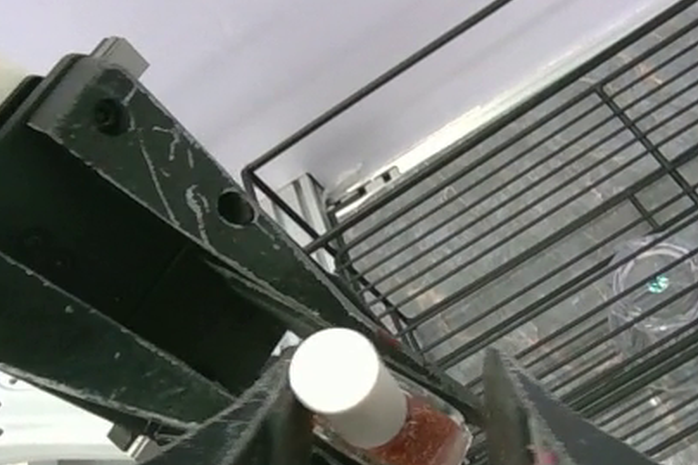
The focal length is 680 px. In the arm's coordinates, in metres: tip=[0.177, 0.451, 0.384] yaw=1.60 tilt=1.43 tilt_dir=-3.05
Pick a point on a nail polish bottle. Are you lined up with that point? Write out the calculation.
Nail polish bottle: pixel (375, 415)
Going straight down, the gripper lands at: (420, 383)
Gap right in the picture ≈ 0.003 m
Gap up in the picture ≈ -0.017 m
Picture right, in the arm's axes = (cos(yaw), sin(yaw)) = (cos(1.60), sin(1.60)) = (-0.029, 1.000)
Picture up, in the arm's axes = (-sin(yaw), cos(yaw)) = (-1.000, -0.029)
Move = gap right · picture right + gap up · picture up = 0.003 · (-0.029, 1.000) + (-0.017) · (-1.000, -0.029) = (0.017, 0.003) m
Goal = tip + move = (0.177, 0.451) + (0.017, 0.003) = (0.194, 0.454) m
Length of the move = √(0.017² + 0.003²) = 0.017 m
Lined up (within 0.02 m)? 0.017 < 0.02, so yes
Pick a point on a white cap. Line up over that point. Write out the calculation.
White cap: pixel (341, 381)
Going straight down, the gripper lands at: (420, 383)
Gap right in the picture ≈ 0.002 m
Gap up in the picture ≈ -0.015 m
Picture right, in the arm's axes = (cos(yaw), sin(yaw)) = (cos(1.60), sin(1.60)) = (-0.029, 1.000)
Picture up, in the arm's axes = (-sin(yaw), cos(yaw)) = (-1.000, -0.029)
Move = gap right · picture right + gap up · picture up = 0.002 · (-0.029, 1.000) + (-0.015) · (-1.000, -0.029) = (0.015, 0.002) m
Goal = tip + move = (0.177, 0.451) + (0.015, 0.002) = (0.192, 0.453) m
Length of the move = √(0.015² + 0.002²) = 0.015 m
Lined up before moving (within 0.02 m)? 0.015 < 0.02, so yes
